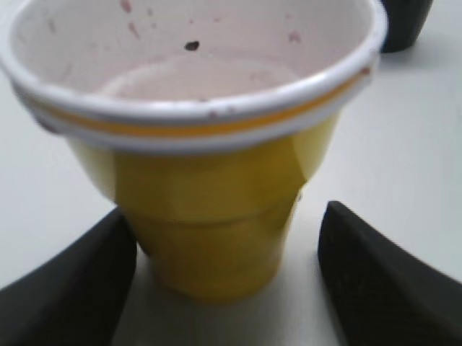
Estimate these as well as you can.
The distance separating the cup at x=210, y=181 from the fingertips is 2.3 in.
